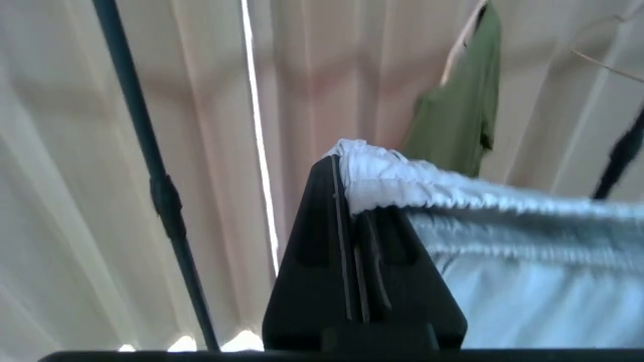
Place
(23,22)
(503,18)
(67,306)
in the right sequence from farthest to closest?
(67,306) → (503,18) → (23,22)

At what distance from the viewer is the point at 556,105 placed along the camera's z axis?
72.8cm

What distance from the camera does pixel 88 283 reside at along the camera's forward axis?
2.696 feet

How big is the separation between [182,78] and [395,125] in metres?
0.432

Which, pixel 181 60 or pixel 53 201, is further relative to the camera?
pixel 53 201

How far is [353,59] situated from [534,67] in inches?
15.79

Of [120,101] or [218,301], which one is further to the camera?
[218,301]

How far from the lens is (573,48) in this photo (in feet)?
2.166

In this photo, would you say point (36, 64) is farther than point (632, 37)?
No

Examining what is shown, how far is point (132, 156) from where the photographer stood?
64.1cm

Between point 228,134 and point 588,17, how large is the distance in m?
0.741

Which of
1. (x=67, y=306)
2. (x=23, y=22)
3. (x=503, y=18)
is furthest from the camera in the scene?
(x=67, y=306)

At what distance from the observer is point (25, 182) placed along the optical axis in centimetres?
64.2

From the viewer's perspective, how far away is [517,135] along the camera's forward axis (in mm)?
769

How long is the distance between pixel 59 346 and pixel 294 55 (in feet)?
3.421

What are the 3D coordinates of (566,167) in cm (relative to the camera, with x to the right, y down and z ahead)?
(63.6, -4.1, 83.2)

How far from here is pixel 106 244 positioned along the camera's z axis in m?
0.758

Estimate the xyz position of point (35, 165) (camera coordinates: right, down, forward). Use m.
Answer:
(-0.547, -0.035, 0.626)

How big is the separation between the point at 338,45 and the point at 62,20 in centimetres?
43.2

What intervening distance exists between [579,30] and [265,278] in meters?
0.916

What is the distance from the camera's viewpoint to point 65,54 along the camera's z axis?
1.691ft

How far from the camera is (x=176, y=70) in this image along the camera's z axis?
555mm

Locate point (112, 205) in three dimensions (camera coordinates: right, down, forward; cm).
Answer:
(-44.5, 4.8, 69.9)
